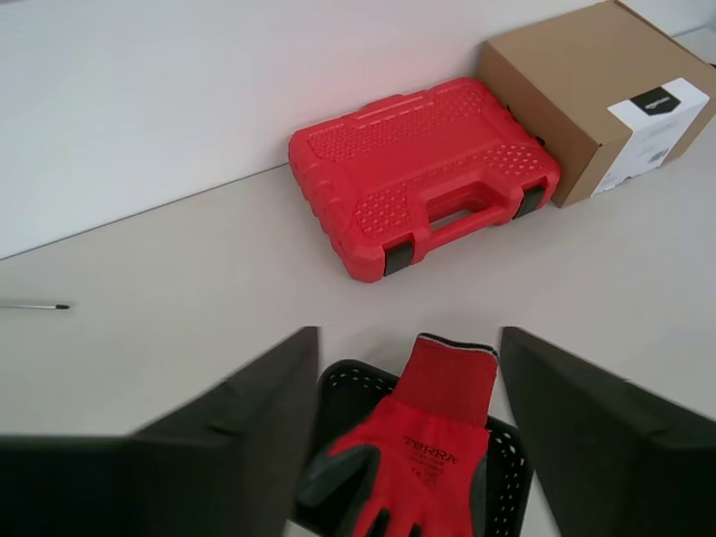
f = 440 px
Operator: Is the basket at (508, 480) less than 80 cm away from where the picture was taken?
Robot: yes
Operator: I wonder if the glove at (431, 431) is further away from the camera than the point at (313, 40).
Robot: no
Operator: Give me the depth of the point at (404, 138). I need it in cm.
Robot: Its depth is about 51.7 cm.
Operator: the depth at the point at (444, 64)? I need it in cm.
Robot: Roughly 57.2 cm.
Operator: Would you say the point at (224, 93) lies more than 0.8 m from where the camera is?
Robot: no
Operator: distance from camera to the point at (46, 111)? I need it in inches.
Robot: Maybe 15.8 in.
